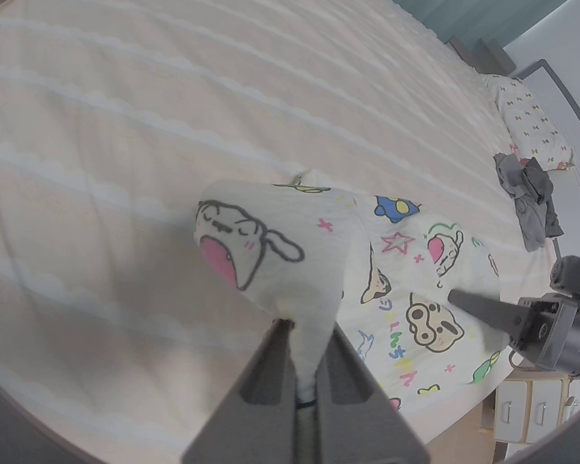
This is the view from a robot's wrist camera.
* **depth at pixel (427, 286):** 166 millimetres
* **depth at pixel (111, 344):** 127 millimetres
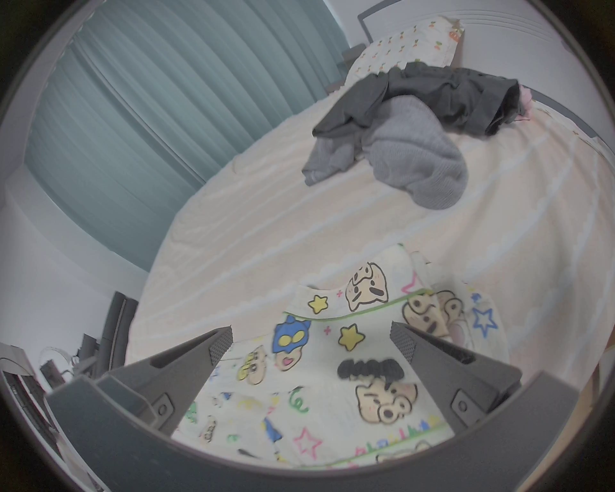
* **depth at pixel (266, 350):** 153 millimetres
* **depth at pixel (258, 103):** 999 millimetres
